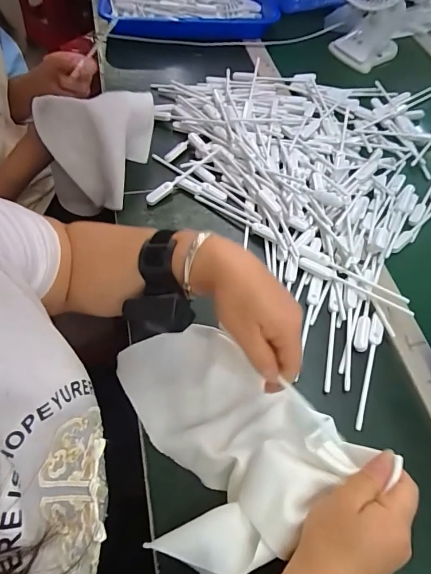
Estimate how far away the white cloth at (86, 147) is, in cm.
54.7
